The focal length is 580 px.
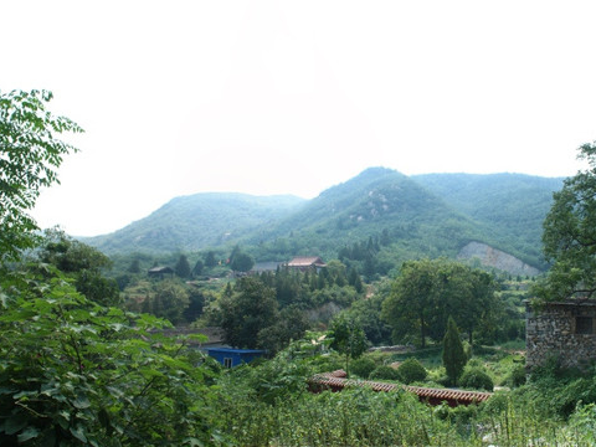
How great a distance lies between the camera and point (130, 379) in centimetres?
290

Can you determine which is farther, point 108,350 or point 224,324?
point 224,324

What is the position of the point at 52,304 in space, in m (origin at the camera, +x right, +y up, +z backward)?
(-1.03, -0.35, -2.79)

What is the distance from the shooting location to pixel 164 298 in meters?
54.6

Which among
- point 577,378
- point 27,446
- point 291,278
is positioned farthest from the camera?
point 291,278

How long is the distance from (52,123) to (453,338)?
2041cm

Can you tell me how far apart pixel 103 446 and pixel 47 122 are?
408cm

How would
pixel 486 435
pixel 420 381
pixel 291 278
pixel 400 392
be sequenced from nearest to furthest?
1. pixel 486 435
2. pixel 400 392
3. pixel 420 381
4. pixel 291 278

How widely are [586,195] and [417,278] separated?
32.9 m

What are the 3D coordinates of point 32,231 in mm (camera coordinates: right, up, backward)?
(-2509, -78, -6300)

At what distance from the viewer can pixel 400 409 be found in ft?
22.0

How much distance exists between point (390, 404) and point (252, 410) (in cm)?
232

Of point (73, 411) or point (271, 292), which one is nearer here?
point (73, 411)

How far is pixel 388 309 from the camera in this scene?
4661 centimetres

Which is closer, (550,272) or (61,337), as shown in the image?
(61,337)

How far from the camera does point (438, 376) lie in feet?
81.0

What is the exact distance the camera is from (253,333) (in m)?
35.0

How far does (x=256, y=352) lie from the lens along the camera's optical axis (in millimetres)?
32692

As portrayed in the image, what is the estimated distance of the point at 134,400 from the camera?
2800 mm

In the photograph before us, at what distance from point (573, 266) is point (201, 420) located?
1303 cm

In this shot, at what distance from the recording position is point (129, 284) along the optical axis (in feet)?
218

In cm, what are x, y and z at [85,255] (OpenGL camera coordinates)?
(-760, -117, -2345)

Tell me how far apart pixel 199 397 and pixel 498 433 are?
4005mm
